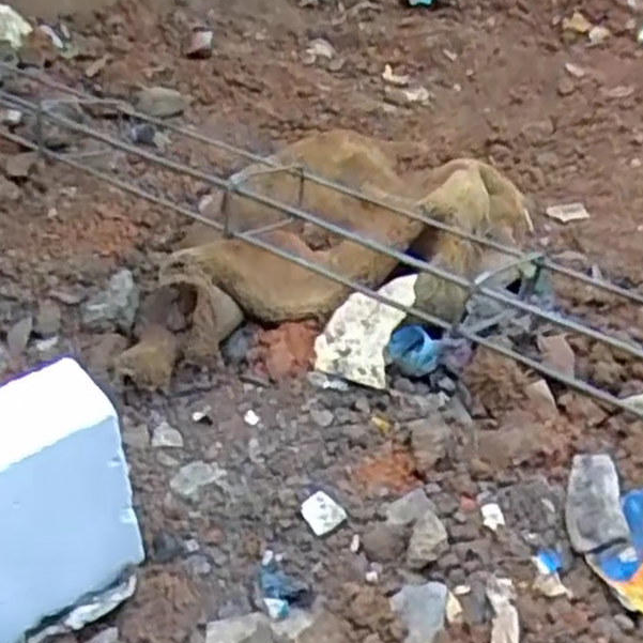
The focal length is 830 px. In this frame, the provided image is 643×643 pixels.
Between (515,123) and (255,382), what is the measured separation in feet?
2.779

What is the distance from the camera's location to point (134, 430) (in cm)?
89.7

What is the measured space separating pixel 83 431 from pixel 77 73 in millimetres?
1016

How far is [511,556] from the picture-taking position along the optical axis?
751mm

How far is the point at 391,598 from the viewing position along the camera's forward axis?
72.0 cm

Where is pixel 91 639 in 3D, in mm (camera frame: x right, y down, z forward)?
(-186, 256, 699)

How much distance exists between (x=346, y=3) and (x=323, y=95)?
2.378 ft

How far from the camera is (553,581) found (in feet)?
2.410

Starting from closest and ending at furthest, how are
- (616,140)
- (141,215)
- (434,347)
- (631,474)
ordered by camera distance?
(631,474) → (434,347) → (141,215) → (616,140)

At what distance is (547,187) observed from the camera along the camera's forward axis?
1.346 metres

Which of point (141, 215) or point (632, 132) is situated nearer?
point (141, 215)

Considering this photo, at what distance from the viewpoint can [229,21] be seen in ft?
6.230

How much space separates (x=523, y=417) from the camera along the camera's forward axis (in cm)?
86.7

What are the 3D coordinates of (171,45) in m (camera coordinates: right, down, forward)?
(-0.310, -0.571, 1.680)

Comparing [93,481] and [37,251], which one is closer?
[93,481]

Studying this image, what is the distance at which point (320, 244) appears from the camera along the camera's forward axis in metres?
1.198

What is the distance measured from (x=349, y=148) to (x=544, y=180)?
1.134ft

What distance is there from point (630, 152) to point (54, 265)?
36.64 inches

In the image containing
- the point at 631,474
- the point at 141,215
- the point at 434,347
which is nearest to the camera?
the point at 631,474

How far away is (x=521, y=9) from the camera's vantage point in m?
2.110

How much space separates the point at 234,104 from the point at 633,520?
1007 mm

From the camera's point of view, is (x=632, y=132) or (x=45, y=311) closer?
(x=45, y=311)

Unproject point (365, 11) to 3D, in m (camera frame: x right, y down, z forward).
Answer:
(0.110, -0.775, 2.021)
